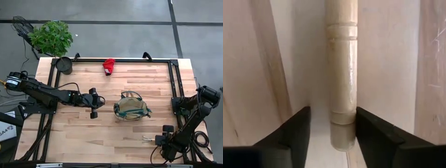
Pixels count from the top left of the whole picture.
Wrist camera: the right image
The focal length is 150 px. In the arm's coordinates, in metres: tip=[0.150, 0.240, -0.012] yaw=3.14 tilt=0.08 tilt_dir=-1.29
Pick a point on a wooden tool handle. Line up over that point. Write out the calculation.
Wooden tool handle: pixel (341, 71)
Spot straight below the gripper: (334, 111)
Gap right in the picture ≈ 0.002 m
Gap up in the picture ≈ 0.032 m
Picture right, in the arm's axes = (cos(yaw), sin(yaw)) = (cos(3.14), sin(3.14)) = (-1.000, 0.002)
Picture up, in the arm's axes = (-sin(yaw), cos(yaw)) = (-0.002, -1.000)
Move = gap right × picture right + gap up × picture up = 0.002 × (-1.000, 0.002) + 0.032 × (-0.002, -1.000) = (-0.002, -0.032) m
Target = tip + move = (0.150, 0.240) + (-0.002, -0.032) = (0.148, 0.208) m
Distance to move = √((-0.002)² + (-0.032)²) = 0.032 m
Lined up to begin with (within 0.02 m)? 0.032 ≥ 0.02, so no
